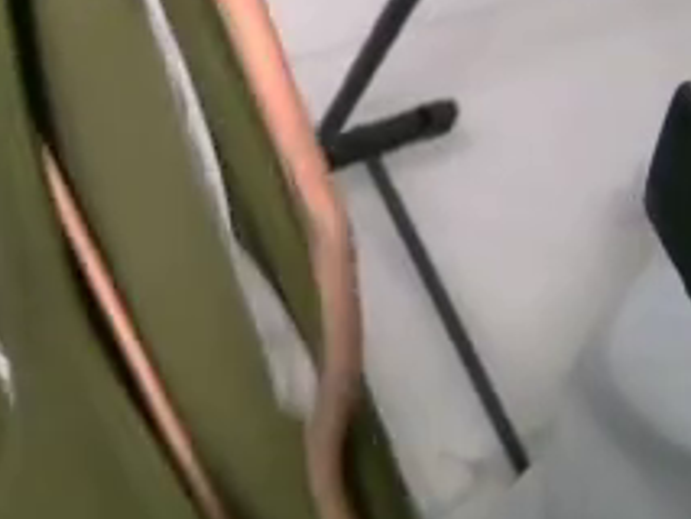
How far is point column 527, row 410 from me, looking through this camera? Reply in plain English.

The camera's distance to point column 527, row 410 comes out to 4.2 ft.

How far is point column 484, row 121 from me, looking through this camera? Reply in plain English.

The camera's distance to point column 484, row 121 comes out to 4.6 ft.

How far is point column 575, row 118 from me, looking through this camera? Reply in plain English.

The camera's distance to point column 575, row 118 comes out to 4.7 ft.

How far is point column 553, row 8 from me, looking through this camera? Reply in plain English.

The camera's distance to point column 553, row 8 comes out to 4.9 ft.

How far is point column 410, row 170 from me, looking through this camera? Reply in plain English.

The camera's distance to point column 410, row 170 comes out to 4.4 ft.

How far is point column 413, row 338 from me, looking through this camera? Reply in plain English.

The camera's distance to point column 413, row 338 comes out to 4.2 ft.

